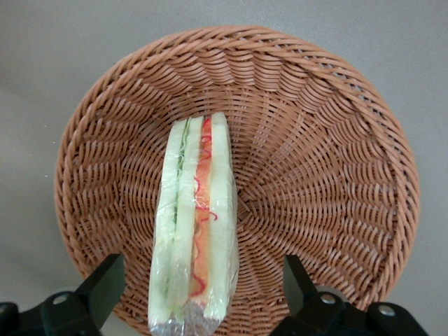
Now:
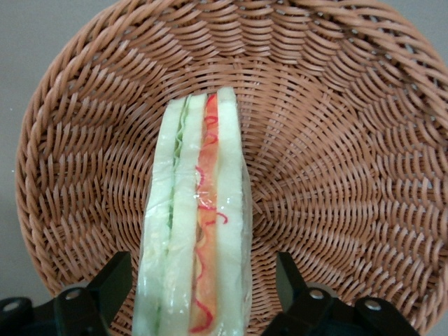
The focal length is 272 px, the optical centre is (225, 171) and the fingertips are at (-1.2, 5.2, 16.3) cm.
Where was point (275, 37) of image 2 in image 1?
[256, 73]
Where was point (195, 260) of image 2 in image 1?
[193, 246]
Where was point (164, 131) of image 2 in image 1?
[170, 147]
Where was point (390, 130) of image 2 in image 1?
[351, 145]
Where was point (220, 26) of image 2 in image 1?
[213, 66]
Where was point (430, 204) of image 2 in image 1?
[381, 204]
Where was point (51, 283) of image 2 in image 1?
[82, 266]
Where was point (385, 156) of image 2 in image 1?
[349, 165]
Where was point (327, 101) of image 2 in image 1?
[301, 121]
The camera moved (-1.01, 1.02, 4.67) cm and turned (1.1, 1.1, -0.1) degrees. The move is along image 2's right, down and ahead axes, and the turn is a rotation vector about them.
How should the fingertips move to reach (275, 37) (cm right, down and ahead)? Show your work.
In image 1: (256, 73)
Lens distortion: small
Without the rotation = (256, 73) rotated by (-1.1, -1.1, 0.1) degrees = (251, 79)
Disparity in y = 79 - 37 = 42 px
Pixels from centre = 79 - 171 = -92 px
Depth = (focal length · move down - pixels from centre · move ahead) / disparity = (272 · 1.02 - (-92) · 4.67) / 42 = (277.44 - (-429.64)) / 42 = 707.08 / 42 = 16.8 cm
Right of the camera = (x - centre x) · depth / focal length = (275 - 225) · 16.8 / 272 = 3.1 cm
Down from the camera = (y - centre y) · depth / focal length = (37 - 171) · 16.8 / 272 = -8.3 cm
Offset = (right, down, depth) - fingertips = (3.1, -8.3, 16.8) - (-1.2, 5.2, 16.3) = (4.3, -13.5, 0.5) cm
Would closing now pinch that exact spot? no
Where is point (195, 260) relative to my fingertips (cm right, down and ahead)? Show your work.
In image 1: (193, 246)
Lens distortion: small
Without the rotation = (193, 246) rotated by (-1.1, -1.1, 0.1) degrees = (187, 252)
Disparity in x = 187 - 195 = -8 px, too small to triangulate
Depth ≈ 12.2 cm
Right of the camera = (x - centre x) · depth / focal length = (195 - 225) · 12.2 / 272 = -1.3 cm
Down from the camera = (y - centre y) · depth / focal length = (260 - 171) · 12.2 / 272 = 4.0 cm
Offset = (right, down, depth) - fingertips = (-1.3, 4.0, 12.2) - (-1.2, 5.2, 16.3) = (-0.1, -1.2, -4.1) cm
Would closing now pinch that exact spot? no
